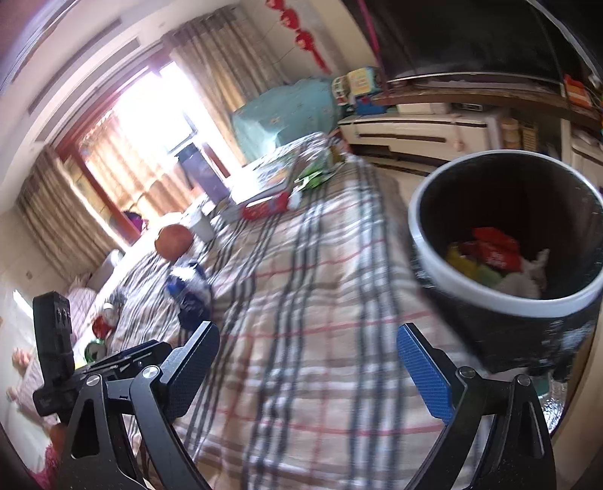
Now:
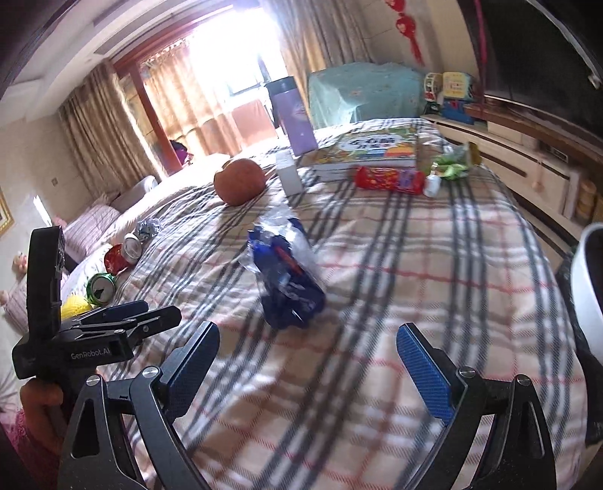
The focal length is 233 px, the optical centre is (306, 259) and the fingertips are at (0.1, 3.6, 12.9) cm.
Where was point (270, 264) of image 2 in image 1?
[177, 295]
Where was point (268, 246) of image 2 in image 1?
[174, 285]
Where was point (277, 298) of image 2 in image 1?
[183, 313]
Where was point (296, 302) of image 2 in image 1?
[192, 311]
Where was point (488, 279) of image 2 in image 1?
[320, 258]
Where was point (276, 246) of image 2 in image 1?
[178, 284]
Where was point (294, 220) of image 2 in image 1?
[194, 263]
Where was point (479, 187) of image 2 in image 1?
[335, 183]
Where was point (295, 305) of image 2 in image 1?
[194, 313]
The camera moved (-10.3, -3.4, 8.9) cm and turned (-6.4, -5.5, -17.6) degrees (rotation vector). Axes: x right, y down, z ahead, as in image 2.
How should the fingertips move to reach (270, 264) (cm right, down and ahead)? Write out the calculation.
Match in image 1: (177, 295)
Lens distortion: too large to triangulate
Depth by eye: about 16.3 cm
Right of the camera = (x - centre x) * depth / focal length = (270 - 306) * 16.3 / 233 = -2.5 cm
Down from the camera = (y - centre y) * depth / focal length = (264 - 259) * 16.3 / 233 = 0.3 cm
From the fingertips = (right, down, depth) - fingertips = (-2.5, 0.3, 16.3) - (0.1, 3.6, 12.9) = (-2.6, -3.3, 3.4) cm
If I closed now, would that point be between the fingertips? no
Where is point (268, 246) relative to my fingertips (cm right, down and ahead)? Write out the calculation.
Match in image 1: (174, 285)
Lens distortion: too large to triangulate
Depth by eye: about 16.9 cm
Right of the camera = (x - centre x) * depth / focal length = (268 - 306) * 16.9 / 233 = -2.8 cm
Down from the camera = (y - centre y) * depth / focal length = (246 - 259) * 16.9 / 233 = -0.9 cm
From the fingertips = (right, down, depth) - fingertips = (-2.8, -0.9, 16.9) - (0.1, 3.6, 12.9) = (-2.9, -4.5, 4.0) cm
If I closed now, would that point be between the fingertips? no
